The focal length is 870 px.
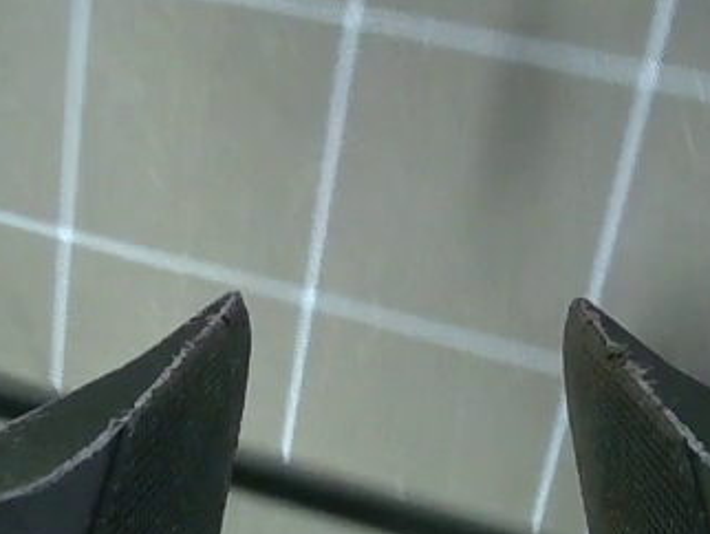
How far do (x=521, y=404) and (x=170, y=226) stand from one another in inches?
6.04

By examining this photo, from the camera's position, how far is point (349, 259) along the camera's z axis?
0.33 metres

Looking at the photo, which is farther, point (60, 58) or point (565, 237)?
point (60, 58)

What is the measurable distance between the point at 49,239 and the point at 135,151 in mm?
58

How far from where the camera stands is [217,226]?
34.2cm

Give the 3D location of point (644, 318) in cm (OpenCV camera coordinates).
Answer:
(10.3, 1.8, 30.0)

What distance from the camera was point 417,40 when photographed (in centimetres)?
29.6

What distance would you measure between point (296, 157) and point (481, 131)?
71 mm

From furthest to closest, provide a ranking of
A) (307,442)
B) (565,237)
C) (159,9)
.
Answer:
(307,442) → (159,9) → (565,237)

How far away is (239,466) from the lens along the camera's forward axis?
1.233 feet

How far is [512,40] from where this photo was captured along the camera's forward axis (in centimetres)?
28.6

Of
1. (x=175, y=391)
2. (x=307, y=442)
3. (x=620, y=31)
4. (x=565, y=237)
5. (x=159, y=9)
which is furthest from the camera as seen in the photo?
(x=307, y=442)

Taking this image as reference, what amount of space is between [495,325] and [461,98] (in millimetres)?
84

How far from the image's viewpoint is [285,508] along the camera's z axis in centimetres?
36.9

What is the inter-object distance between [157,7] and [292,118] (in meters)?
0.07

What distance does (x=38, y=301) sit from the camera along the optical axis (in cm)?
37.9

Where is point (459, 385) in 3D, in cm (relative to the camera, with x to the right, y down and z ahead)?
(4.0, 4.4, 33.0)

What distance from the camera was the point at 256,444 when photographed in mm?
366

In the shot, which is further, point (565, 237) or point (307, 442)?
point (307, 442)

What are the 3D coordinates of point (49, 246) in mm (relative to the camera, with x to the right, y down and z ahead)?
(-127, -9, 369)

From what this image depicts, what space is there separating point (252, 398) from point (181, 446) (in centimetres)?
25.6

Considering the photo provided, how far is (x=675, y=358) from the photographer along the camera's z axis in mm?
301

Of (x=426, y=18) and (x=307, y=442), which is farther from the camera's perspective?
(x=307, y=442)
